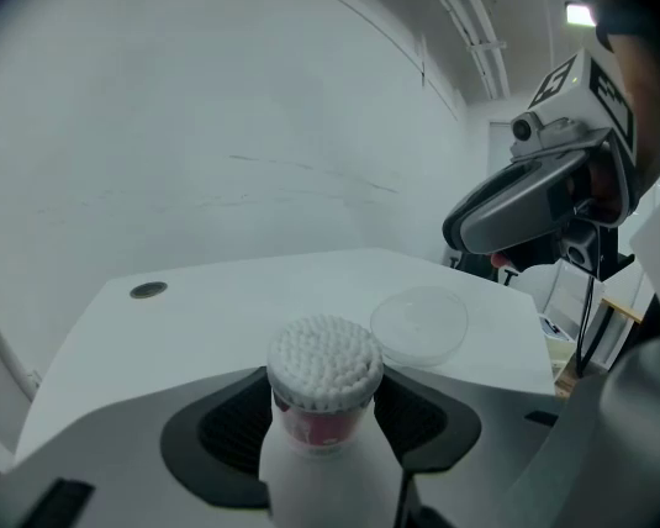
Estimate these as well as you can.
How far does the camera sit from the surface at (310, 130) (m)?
Looks like 0.674 m.
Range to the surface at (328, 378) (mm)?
About 60 mm from the camera.
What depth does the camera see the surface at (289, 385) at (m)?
About 0.058 m.
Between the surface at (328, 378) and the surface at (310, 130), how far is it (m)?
I'd say 0.854 m.
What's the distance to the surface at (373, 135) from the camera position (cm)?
Somewhere near 88.9 cm.
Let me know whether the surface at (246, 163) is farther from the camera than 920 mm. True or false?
false
